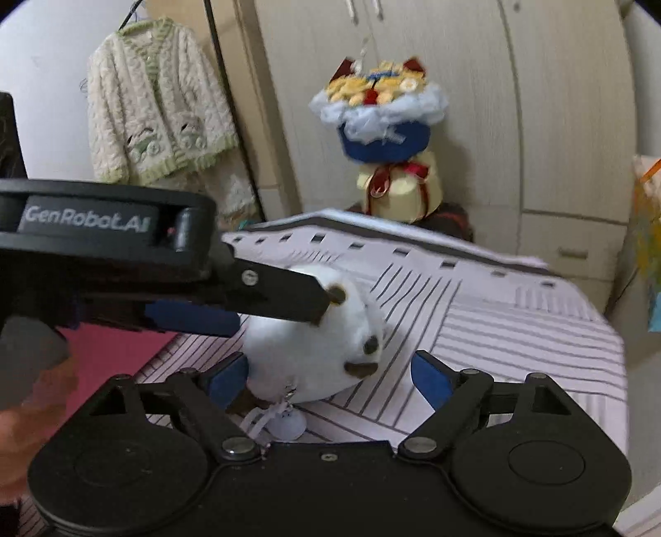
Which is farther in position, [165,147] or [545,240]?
[165,147]

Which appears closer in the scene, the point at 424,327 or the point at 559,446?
the point at 559,446

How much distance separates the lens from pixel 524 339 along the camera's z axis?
188mm

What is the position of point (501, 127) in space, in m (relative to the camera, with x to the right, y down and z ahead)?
(0.430, -0.396, 0.604)

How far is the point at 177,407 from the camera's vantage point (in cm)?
7.6

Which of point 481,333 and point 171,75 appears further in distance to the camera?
point 171,75

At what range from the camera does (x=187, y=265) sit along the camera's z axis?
0.212 feet

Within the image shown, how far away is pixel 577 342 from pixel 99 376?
1.305 ft

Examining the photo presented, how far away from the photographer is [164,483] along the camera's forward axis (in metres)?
0.041

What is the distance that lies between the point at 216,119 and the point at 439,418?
1180 millimetres

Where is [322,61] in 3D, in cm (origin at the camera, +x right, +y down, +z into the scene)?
(-1.8, -64.6, 71.0)

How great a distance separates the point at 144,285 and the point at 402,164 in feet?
2.060

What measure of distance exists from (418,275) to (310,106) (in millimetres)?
490

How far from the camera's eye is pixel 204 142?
996 millimetres

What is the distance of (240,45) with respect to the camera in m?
0.863

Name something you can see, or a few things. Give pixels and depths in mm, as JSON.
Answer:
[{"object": "toy", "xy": [314, 355], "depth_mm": 140}, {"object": "cloth", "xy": [517, 331], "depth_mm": 196}]

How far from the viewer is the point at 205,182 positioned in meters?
1.154

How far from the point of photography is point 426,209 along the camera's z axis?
65.4 centimetres
